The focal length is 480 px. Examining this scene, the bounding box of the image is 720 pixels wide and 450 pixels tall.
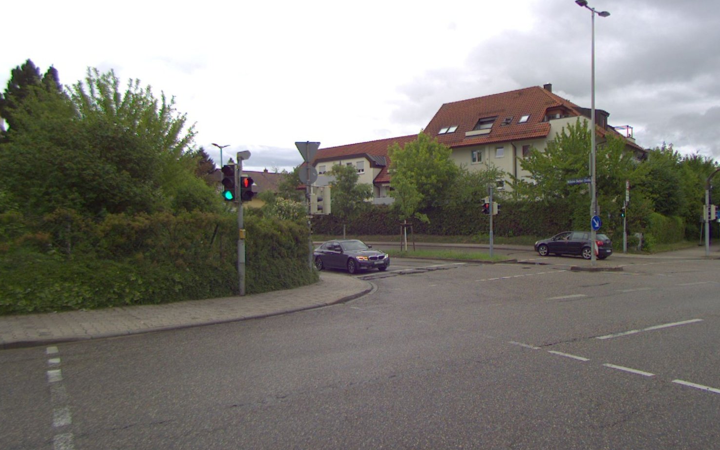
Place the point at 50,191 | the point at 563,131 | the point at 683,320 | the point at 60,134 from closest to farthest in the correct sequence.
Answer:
the point at 683,320 → the point at 50,191 → the point at 60,134 → the point at 563,131

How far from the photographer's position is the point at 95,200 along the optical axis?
34.4ft

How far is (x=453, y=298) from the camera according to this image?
10.7m

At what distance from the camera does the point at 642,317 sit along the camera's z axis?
26.7 feet

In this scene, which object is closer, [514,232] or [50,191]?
[50,191]

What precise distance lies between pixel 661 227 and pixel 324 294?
37325 mm

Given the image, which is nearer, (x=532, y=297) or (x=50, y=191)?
(x=50, y=191)

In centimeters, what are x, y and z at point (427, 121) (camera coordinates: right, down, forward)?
(741, -1094, 5257)

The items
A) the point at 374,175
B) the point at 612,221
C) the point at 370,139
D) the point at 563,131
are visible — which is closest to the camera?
the point at 612,221

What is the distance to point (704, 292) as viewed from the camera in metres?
11.5

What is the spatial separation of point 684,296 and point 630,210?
2413cm

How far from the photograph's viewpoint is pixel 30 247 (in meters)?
9.43

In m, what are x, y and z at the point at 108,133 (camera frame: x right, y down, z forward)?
(-5.34, -1.88, 10.27)

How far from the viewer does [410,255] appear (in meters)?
26.6

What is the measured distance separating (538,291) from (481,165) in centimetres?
3057

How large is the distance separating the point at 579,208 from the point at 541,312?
2566 cm

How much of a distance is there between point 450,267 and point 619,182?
21352mm

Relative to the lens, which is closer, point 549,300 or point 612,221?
point 549,300

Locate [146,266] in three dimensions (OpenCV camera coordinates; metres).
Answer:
(-4.28, 0.80, 9.71)

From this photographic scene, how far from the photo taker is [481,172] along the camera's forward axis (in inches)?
1598

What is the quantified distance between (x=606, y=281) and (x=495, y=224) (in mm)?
23422

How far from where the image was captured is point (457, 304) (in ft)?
31.7

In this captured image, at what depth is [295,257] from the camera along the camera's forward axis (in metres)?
13.9
